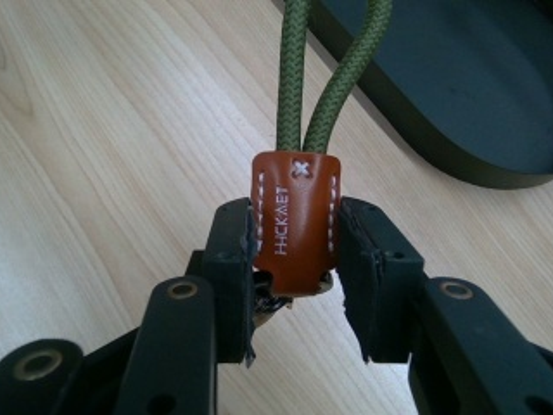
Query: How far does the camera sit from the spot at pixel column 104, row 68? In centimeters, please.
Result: About 24.0 cm
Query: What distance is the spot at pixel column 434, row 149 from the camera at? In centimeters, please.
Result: About 22.7 cm
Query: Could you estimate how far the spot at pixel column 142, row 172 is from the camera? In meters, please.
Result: About 0.223 m
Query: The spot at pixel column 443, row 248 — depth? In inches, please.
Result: About 8.9 in
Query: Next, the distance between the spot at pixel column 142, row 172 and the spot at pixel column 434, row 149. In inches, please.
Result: About 6.9 in
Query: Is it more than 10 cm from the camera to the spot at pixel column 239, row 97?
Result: Yep
